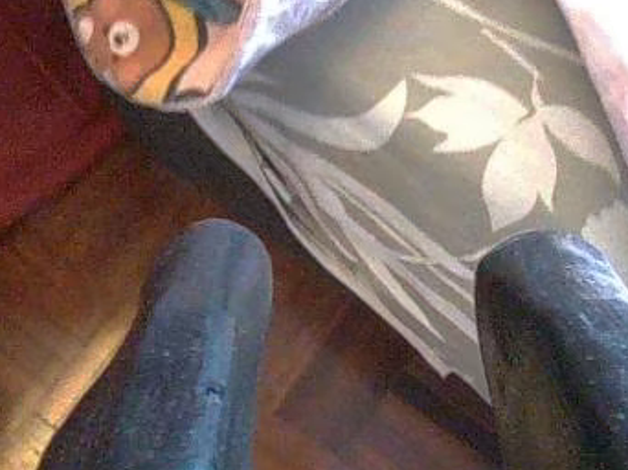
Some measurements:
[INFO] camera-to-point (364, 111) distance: 0.306 metres
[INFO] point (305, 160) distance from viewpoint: 0.372 metres
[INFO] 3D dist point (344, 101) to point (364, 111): 0.010 metres
